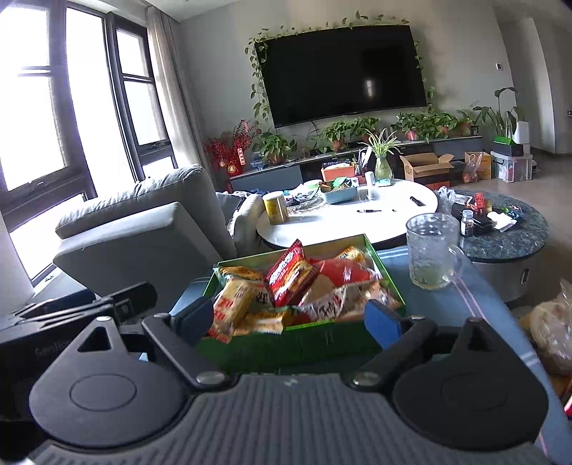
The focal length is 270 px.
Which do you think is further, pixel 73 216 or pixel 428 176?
pixel 428 176

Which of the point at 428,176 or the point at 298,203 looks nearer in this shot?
the point at 298,203

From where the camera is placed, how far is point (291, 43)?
206.0cm

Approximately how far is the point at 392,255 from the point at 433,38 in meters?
2.92

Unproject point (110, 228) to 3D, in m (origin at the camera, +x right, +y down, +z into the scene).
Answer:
(-0.475, -0.025, 0.591)

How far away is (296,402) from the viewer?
0.162 feet

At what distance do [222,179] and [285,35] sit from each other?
1591mm

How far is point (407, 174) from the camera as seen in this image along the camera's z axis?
7.085 ft

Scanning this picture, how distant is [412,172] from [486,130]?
4.284 feet

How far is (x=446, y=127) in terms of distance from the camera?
2.14 metres

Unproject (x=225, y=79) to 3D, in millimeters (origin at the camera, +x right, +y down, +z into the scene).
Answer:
(-635, -1583, 2259)

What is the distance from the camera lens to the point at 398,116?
2.34 meters

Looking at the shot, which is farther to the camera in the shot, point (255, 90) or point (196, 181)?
point (255, 90)

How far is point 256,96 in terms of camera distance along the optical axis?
7.642ft

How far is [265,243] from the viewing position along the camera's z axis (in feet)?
3.26

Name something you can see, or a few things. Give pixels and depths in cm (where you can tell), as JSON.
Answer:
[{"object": "glass mug", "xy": [434, 250]}, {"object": "grey armchair", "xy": [139, 229], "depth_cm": 56.4}, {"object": "white round table", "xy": [350, 215], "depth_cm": 98.3}]

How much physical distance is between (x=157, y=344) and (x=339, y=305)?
0.26 metres

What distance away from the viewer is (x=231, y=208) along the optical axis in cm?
95.5
